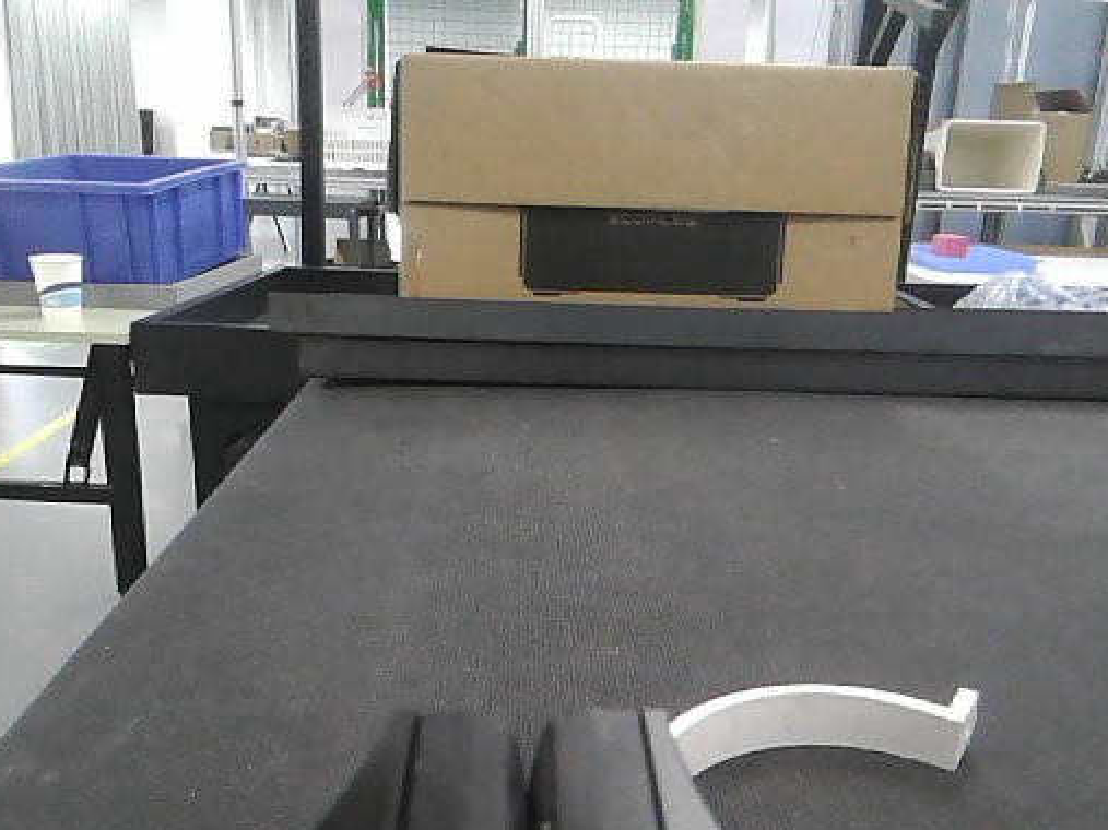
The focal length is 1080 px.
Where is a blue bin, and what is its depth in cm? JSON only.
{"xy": [97, 215], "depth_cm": 150.1}
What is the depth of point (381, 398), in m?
0.94
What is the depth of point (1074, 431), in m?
0.88
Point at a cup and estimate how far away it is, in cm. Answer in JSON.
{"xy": [55, 280], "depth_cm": 142.6}
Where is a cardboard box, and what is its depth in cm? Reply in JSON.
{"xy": [654, 180], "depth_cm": 95.5}
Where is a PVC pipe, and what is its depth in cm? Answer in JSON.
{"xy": [820, 719], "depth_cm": 42.4}
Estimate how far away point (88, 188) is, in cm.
149.1
